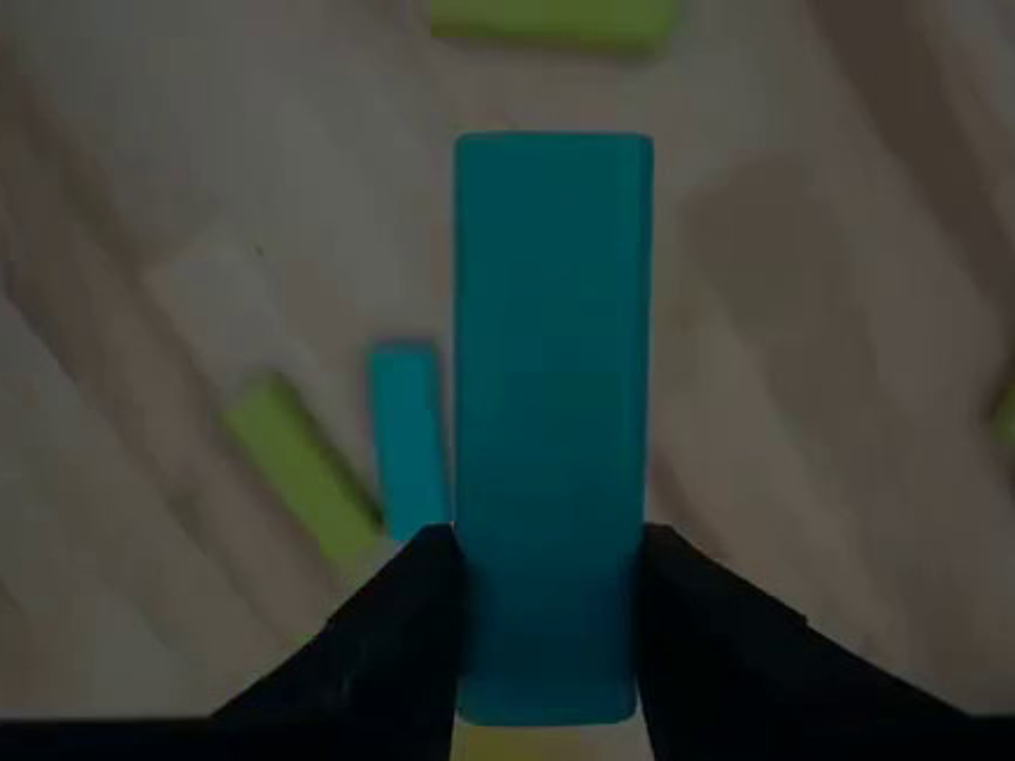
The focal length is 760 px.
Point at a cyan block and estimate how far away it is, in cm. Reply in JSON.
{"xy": [552, 396], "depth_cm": 9.1}
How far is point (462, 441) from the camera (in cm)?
9.2
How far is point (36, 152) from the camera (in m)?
0.277
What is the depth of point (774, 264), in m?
0.261
